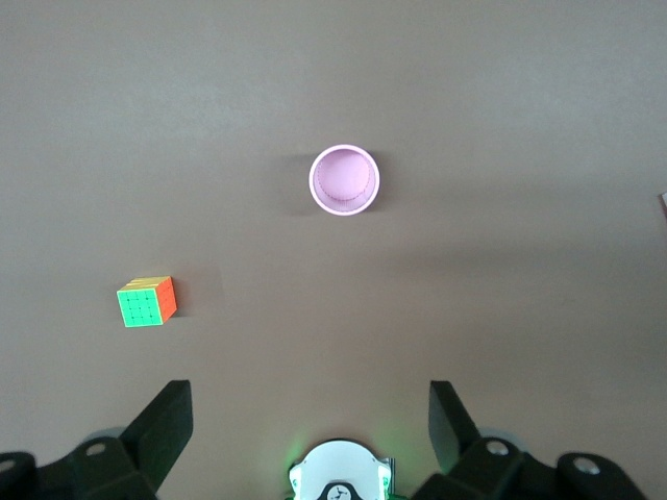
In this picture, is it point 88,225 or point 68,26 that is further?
point 88,225

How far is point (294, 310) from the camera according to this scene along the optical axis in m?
0.67

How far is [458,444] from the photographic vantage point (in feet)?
0.38

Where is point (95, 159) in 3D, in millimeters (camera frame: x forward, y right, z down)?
(600, -361, -142)

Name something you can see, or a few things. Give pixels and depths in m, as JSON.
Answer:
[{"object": "pink cup", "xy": [343, 180], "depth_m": 0.600}]

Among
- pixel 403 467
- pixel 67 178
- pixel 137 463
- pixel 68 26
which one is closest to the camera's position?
pixel 137 463

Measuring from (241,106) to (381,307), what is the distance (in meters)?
0.38

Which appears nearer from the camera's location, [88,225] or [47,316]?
[88,225]

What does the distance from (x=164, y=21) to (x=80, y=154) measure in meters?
0.23

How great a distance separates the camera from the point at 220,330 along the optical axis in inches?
26.59

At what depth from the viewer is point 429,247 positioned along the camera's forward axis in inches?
25.00

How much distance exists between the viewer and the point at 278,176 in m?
0.61

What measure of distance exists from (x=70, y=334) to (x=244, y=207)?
0.38 meters

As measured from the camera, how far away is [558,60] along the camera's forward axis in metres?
0.56

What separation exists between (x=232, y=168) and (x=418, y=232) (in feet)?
0.98

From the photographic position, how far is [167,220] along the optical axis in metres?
0.62

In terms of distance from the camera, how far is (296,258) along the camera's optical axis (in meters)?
0.64

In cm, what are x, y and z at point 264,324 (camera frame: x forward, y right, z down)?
(67.2, -12.0, 11.7)
